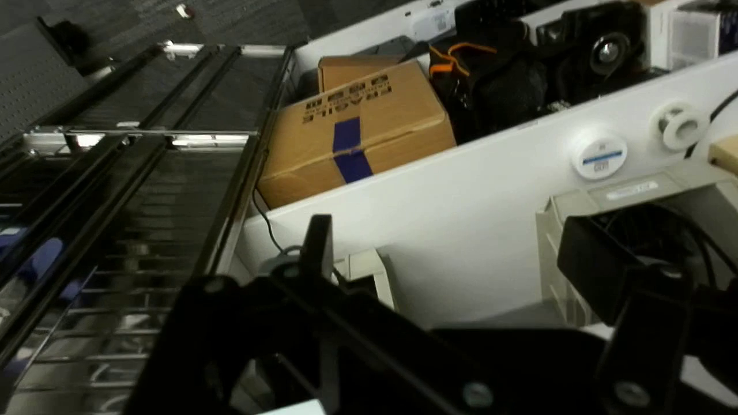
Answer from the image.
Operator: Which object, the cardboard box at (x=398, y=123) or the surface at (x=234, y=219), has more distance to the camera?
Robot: The cardboard box at (x=398, y=123).
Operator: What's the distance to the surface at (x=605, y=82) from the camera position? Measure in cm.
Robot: 71.5 cm.
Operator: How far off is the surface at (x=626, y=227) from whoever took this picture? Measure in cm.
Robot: 55.0 cm.
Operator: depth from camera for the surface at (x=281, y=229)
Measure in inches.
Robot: 24.3 in.
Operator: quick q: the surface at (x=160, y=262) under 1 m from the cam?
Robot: Yes.
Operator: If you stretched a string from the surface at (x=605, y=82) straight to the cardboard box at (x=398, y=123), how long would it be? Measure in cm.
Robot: 36.2 cm.
